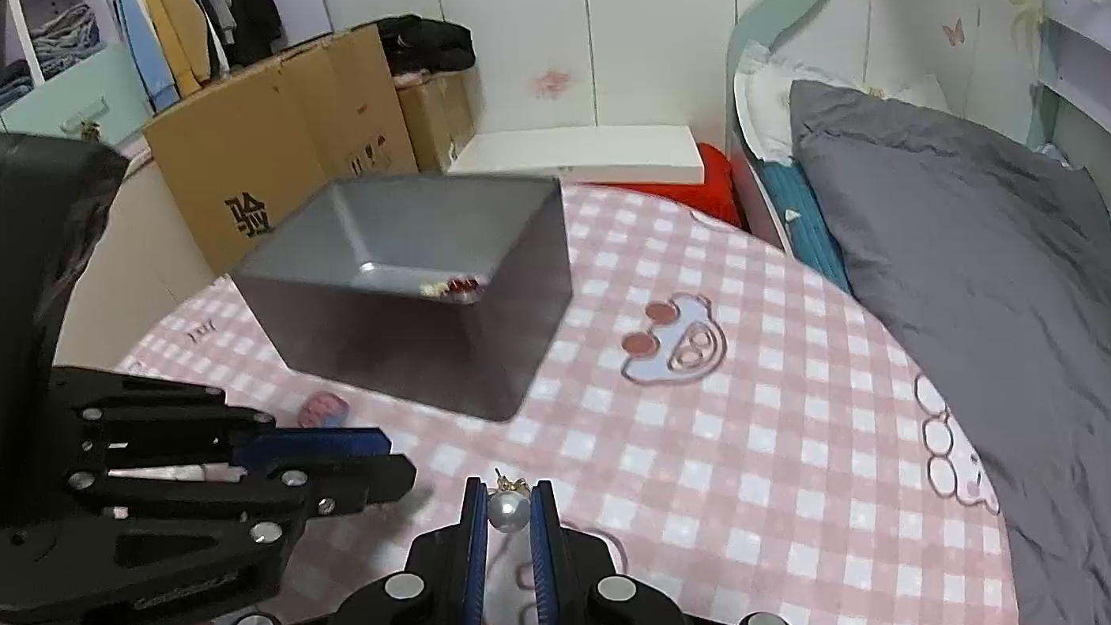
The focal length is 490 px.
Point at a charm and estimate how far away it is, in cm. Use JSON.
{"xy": [508, 502], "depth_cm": 12.5}
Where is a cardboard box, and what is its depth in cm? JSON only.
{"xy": [250, 145], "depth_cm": 71.3}
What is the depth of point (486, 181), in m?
0.225
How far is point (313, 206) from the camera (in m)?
0.252
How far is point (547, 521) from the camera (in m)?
0.101
